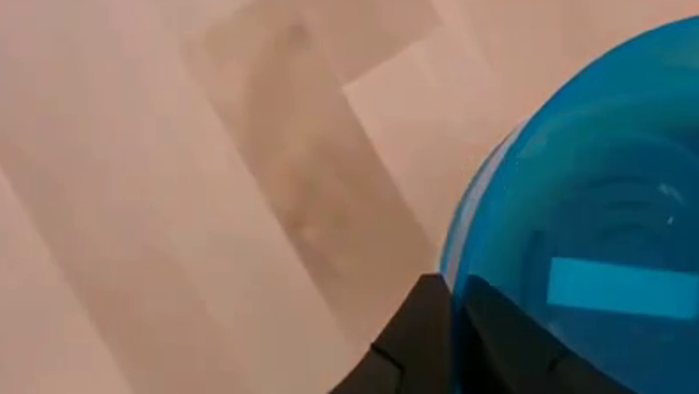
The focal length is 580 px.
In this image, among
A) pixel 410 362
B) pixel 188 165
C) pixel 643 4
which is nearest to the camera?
pixel 410 362

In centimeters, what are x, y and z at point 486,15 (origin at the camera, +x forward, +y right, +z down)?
(21.5, 5.2, -6.9)

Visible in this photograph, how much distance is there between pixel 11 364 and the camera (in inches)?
10.10

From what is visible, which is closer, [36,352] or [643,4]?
[643,4]

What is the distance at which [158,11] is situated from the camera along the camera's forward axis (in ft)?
0.779

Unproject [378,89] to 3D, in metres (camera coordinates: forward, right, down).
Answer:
(0.223, 0.012, -0.041)

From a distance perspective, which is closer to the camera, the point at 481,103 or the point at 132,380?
the point at 481,103

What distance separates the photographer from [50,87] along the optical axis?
0.247 metres

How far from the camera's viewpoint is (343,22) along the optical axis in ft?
0.736

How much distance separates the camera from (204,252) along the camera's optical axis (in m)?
0.239

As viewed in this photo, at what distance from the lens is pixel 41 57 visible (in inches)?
9.74

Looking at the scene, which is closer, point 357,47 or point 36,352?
point 357,47

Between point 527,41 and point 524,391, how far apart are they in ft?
0.576

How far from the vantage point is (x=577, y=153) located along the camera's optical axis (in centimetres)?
13.5

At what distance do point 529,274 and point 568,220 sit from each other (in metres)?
0.017

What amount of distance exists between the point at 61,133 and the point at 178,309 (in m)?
0.087

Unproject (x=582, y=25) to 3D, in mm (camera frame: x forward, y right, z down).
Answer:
(208, 87, -64)

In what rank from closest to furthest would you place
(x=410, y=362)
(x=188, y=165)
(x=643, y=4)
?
(x=410, y=362) < (x=643, y=4) < (x=188, y=165)

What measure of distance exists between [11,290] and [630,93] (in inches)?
9.88

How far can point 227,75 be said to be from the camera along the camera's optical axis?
0.234 meters

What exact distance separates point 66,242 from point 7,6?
3.91 inches

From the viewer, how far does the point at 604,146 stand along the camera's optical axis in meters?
0.134

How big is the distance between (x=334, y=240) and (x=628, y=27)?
0.137 metres
